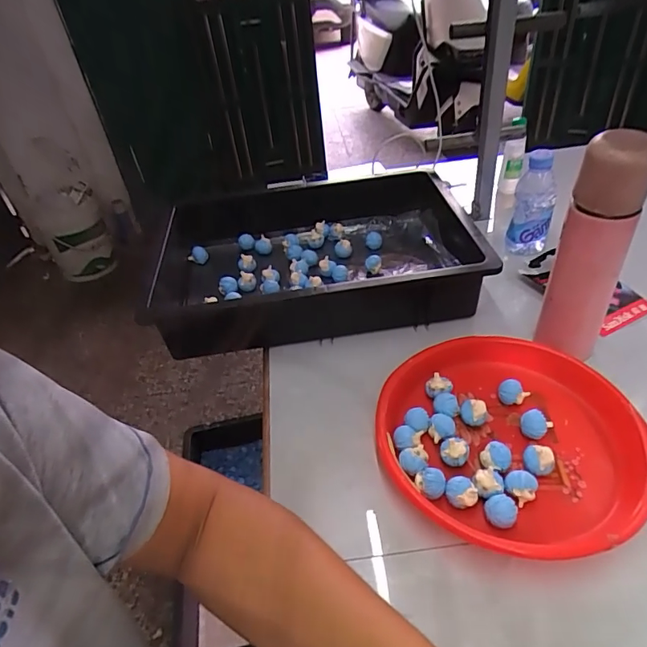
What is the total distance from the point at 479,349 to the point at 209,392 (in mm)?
1152

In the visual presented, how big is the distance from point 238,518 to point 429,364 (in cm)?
27.8

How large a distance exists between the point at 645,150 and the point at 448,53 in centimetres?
212.4

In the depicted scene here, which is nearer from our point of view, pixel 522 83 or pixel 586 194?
pixel 586 194

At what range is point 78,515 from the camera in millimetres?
303

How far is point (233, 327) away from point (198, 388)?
3.424 feet

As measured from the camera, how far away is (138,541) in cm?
34.0

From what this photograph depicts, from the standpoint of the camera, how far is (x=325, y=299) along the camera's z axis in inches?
22.25

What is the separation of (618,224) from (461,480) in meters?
0.28

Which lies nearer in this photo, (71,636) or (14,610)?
(14,610)

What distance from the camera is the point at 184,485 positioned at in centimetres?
38.9

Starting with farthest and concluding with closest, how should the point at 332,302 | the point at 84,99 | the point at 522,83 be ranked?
1. the point at 522,83
2. the point at 84,99
3. the point at 332,302

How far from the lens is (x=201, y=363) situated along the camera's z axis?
1.63 meters

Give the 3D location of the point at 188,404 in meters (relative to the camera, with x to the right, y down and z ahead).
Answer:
(-0.432, 0.261, 1.510)

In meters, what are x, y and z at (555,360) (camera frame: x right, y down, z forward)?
(0.265, 0.043, 0.535)

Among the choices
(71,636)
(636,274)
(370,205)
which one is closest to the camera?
(71,636)

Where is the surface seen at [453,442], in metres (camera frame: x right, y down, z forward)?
(0.127, 0.117, 0.459)

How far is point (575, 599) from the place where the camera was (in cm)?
37.4

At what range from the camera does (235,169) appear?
2.02 metres

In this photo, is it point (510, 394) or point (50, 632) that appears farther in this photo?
point (510, 394)

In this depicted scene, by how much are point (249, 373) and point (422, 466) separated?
3.926 feet

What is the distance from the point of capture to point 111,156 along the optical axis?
1993 mm

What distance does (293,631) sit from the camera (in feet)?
1.11
